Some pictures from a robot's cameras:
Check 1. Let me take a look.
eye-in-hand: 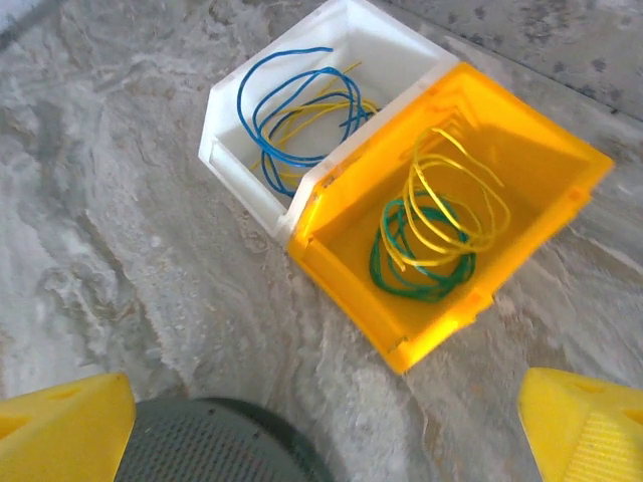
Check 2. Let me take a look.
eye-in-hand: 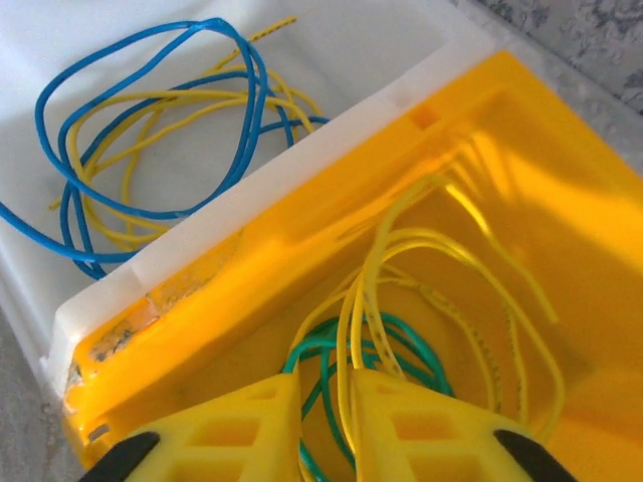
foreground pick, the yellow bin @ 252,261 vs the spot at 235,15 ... the yellow bin @ 252,261
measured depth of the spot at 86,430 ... 11 cm
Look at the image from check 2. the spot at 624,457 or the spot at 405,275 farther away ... the spot at 405,275
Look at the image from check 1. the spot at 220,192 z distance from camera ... 36 cm
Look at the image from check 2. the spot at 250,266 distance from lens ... 10 cm
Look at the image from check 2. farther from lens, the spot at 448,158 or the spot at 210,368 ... the spot at 210,368
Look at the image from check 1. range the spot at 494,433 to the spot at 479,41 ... 36 cm
